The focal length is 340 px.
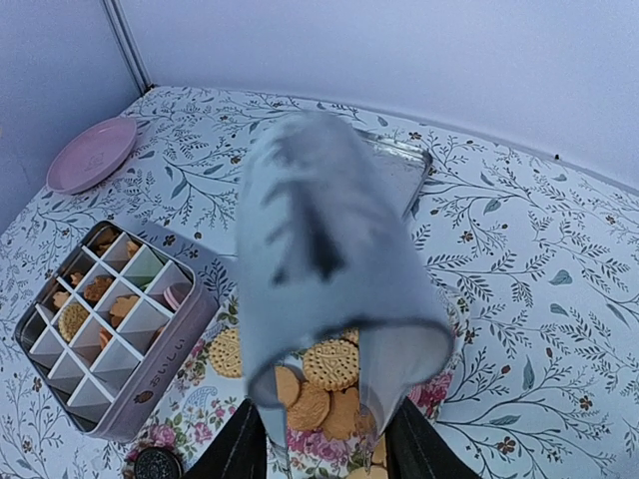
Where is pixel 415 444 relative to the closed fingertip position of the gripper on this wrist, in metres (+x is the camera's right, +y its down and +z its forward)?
(0.021, -0.004, -0.027)

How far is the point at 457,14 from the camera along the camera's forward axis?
35.0 cm

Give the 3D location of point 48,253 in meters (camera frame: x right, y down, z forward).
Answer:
(-0.407, 0.025, 0.397)

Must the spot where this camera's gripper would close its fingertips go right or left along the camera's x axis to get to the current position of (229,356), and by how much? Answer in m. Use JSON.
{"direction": "left", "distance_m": 0.081}

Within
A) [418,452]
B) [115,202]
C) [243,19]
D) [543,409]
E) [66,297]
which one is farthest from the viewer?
[243,19]

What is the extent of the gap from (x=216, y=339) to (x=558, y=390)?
0.315 m

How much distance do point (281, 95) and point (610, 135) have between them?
0.551 m

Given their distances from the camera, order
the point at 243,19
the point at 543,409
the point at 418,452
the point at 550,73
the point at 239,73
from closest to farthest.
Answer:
the point at 418,452, the point at 543,409, the point at 550,73, the point at 243,19, the point at 239,73

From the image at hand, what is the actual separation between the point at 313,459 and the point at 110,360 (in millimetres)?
194

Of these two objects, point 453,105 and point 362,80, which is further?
point 362,80

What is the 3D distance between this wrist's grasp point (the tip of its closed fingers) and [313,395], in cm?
17.1

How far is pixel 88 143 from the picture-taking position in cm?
54.7

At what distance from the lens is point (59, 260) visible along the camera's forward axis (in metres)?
0.386

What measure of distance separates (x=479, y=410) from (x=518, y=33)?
42.9 centimetres

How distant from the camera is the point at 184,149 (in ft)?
1.627

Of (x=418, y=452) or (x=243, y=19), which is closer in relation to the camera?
(x=418, y=452)

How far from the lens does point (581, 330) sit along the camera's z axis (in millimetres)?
259

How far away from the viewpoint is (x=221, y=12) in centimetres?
48.9

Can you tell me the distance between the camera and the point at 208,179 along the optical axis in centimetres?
44.2

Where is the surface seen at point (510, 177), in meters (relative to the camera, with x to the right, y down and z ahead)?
(0.246, -0.078, 0.390)

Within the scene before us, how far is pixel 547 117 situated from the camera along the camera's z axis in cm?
39.1

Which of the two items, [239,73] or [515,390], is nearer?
[515,390]

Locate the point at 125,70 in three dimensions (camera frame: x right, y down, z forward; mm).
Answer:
(-466, -398, 653)

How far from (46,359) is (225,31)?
0.573 metres

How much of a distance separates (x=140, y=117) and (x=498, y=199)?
65.1 cm

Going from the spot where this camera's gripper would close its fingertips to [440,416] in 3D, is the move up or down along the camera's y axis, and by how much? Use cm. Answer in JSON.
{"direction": "down", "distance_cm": 9.4}

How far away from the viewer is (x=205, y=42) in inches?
21.76
